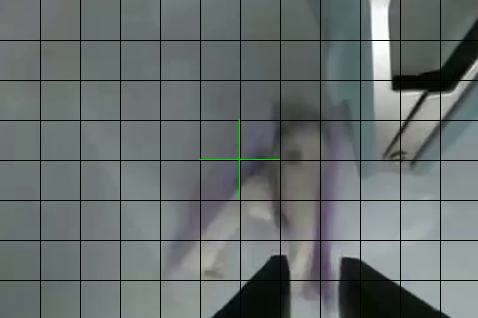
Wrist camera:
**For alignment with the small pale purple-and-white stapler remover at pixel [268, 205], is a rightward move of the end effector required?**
no

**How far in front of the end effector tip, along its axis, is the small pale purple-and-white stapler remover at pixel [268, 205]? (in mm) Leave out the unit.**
26

